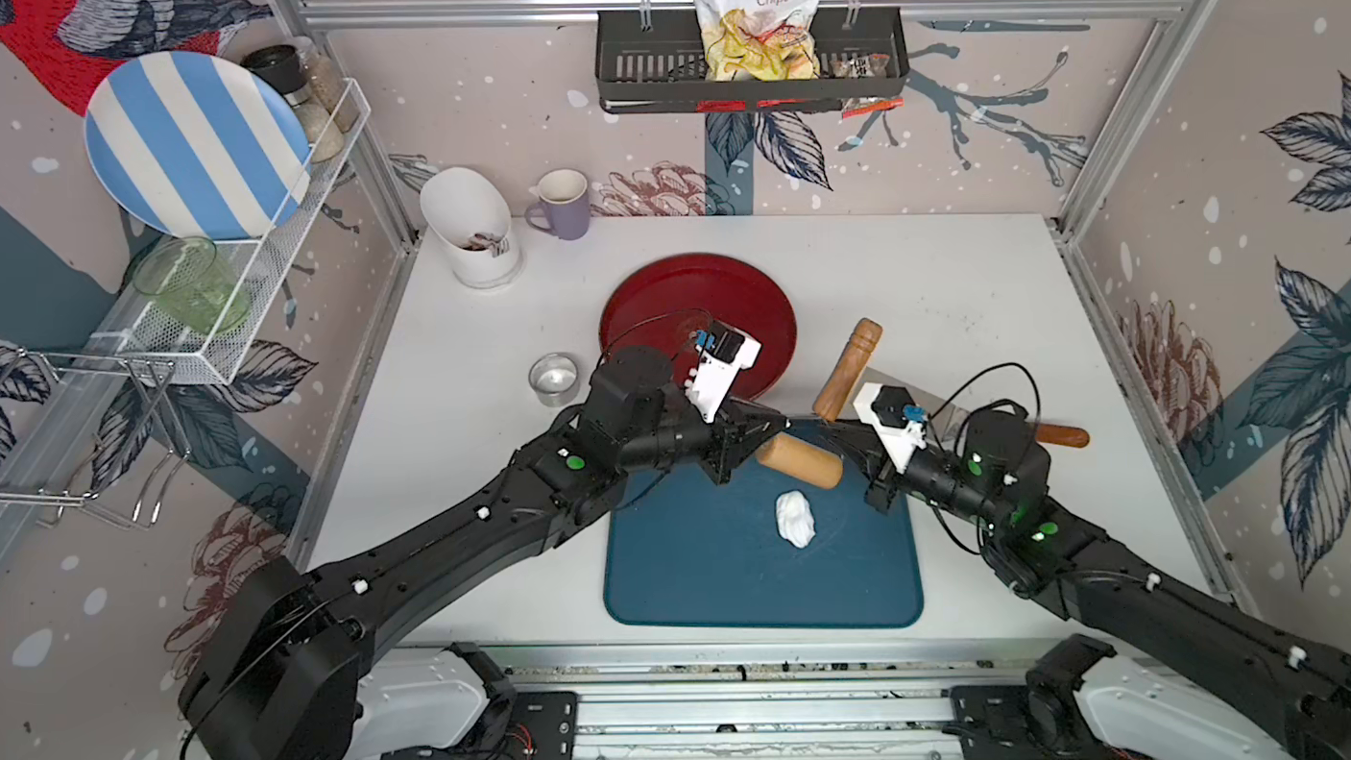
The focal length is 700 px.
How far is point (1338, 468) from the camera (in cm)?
75.9
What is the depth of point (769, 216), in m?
1.263
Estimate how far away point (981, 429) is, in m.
0.634
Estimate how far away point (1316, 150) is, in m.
0.773
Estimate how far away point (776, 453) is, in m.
0.736
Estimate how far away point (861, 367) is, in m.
0.751
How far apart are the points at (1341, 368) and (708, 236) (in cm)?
86.0
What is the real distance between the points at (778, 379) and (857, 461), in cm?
26.7
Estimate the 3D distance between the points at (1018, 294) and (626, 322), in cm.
64.0
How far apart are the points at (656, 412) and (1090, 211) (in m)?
0.976
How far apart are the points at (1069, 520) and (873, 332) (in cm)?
24.8
